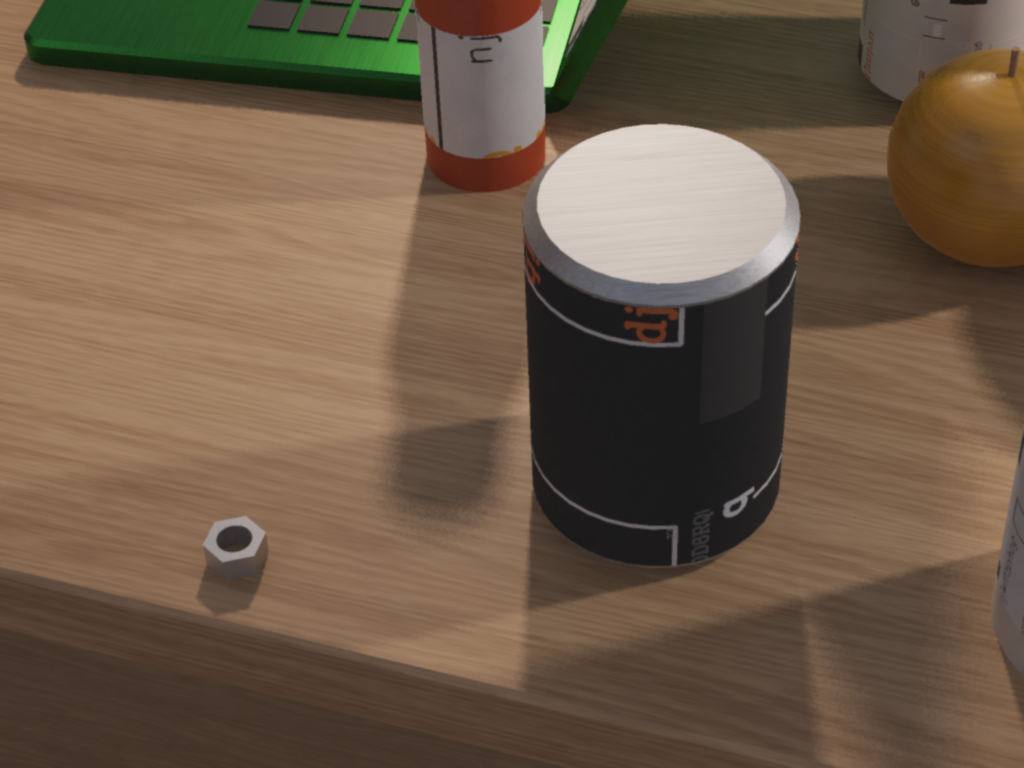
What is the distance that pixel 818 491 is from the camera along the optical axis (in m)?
0.659

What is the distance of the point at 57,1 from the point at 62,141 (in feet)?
0.237

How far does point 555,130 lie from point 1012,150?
17.6cm

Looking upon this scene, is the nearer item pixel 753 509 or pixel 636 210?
pixel 636 210

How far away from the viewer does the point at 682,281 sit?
1.847 ft

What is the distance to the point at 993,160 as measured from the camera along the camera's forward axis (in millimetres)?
682

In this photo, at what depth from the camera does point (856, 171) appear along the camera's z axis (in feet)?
2.513

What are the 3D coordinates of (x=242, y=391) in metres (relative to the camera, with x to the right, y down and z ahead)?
(-0.085, 0.002, 0.697)

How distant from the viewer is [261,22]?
32.24 inches

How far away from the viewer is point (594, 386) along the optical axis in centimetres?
59.0

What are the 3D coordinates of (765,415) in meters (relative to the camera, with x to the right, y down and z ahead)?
(0.070, 0.009, 0.610)

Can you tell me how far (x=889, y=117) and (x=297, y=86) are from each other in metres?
0.214

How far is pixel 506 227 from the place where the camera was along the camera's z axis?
75.0 cm

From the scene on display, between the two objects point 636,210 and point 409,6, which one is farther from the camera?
point 409,6

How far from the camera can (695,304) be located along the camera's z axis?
1.849 feet

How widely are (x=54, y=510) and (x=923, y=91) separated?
0.302 m

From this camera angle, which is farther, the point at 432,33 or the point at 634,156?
the point at 432,33
